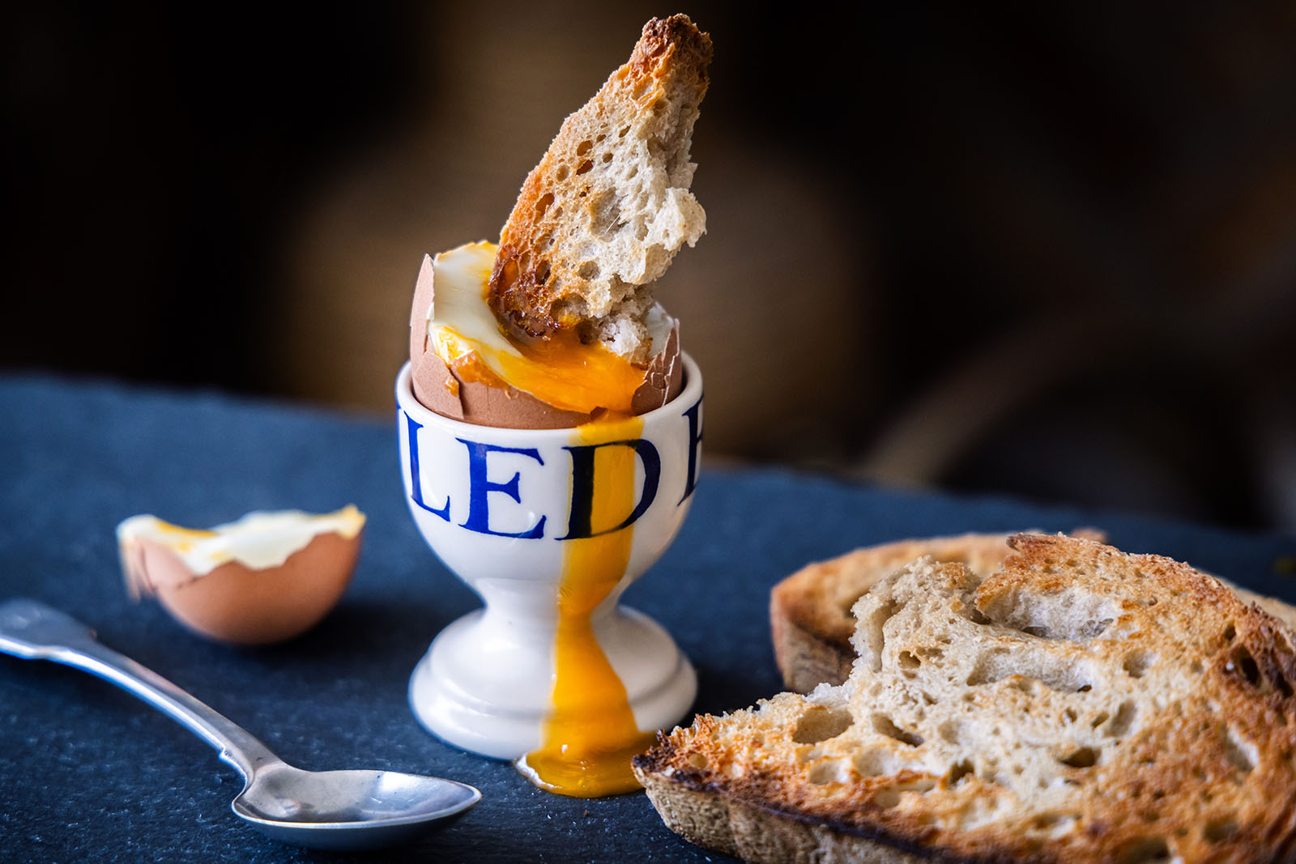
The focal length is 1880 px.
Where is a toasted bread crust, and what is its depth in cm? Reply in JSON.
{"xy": [594, 192], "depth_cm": 30.6}
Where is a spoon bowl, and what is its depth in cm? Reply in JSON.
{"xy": [347, 806], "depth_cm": 29.8}
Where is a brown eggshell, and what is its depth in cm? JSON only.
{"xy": [509, 397], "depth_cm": 30.1}
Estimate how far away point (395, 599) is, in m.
0.382
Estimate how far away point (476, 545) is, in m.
0.312
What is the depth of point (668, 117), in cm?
30.3
